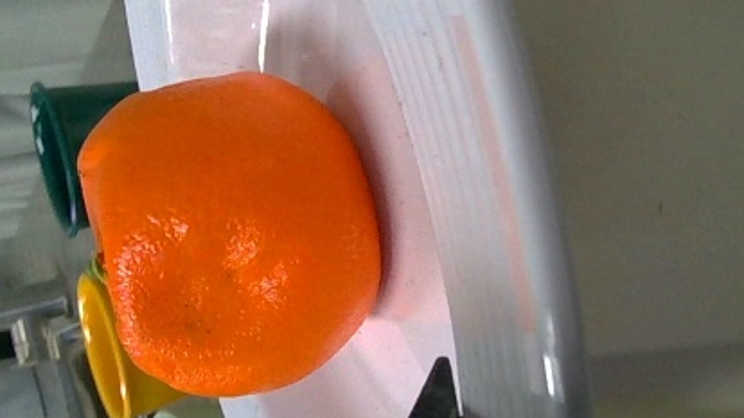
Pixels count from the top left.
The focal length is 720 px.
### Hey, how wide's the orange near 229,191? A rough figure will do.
roughly 2 in

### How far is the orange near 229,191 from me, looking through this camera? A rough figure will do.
Estimated at 5 in.

